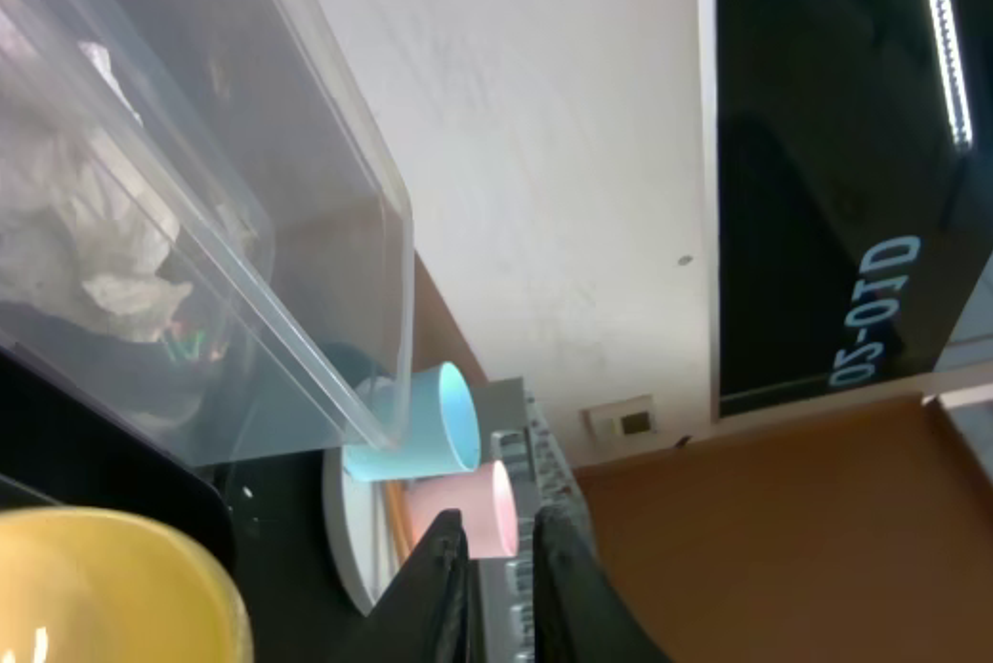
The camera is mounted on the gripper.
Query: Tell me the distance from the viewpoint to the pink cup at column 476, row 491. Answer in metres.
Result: Roughly 0.469m.
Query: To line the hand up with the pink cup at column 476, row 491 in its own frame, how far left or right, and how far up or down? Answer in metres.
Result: Left: 0.022m and down: 0.250m.
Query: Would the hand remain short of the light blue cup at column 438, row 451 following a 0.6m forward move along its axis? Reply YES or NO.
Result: NO.
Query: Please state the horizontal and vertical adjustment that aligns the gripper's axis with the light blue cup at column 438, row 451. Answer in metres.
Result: Left: 0.043m and down: 0.177m.
